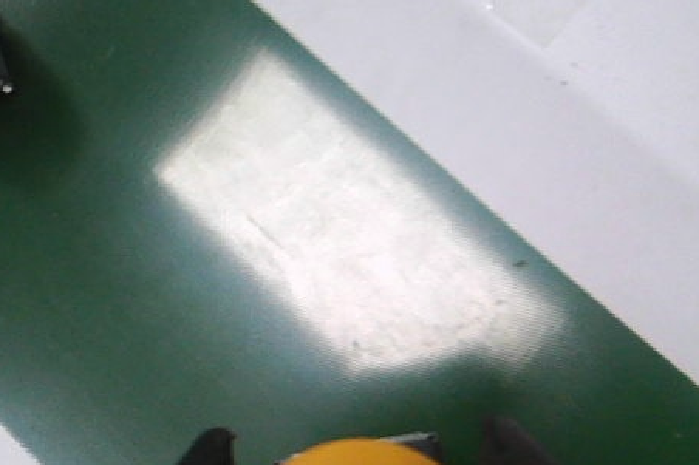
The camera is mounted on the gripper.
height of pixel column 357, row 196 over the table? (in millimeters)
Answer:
0
